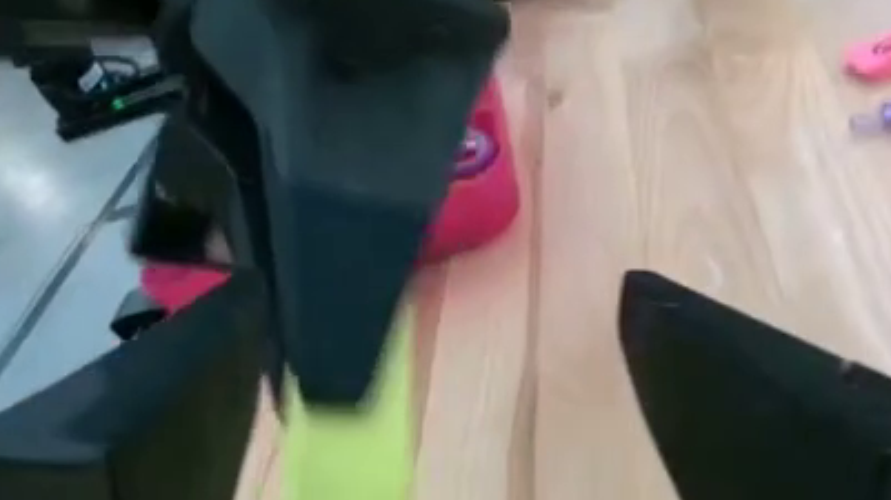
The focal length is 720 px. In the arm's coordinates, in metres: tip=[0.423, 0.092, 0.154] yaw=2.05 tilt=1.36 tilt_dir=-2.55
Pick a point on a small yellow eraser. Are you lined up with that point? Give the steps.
Small yellow eraser: at (347, 450)
Where the gripper would land if it went straight down: below the image
Error right in the image ~ -0.033 m
Error up in the image ~ 0.005 m
Image right, in the arm's axes = (cos(yaw), sin(yaw)) = (cos(2.05), sin(2.05)) = (-0.461, 0.887)
Image up, in the arm's axes = (-sin(yaw), cos(yaw)) = (-0.887, -0.461)
Move = error right * image right + error up * image up = -0.033 * (-0.461, 0.887) + 0.005 * (-0.887, -0.461) = (0.011, -0.032) m
Target = tip + move = (0.423, 0.092) + (0.011, -0.032) = (0.434, 0.060) m
Distance to move = sqrt(0.011**2 + (-0.032)**2) = 0.034 m
Lined up (within 0.02 m)? 0.034 >= 0.02, so no
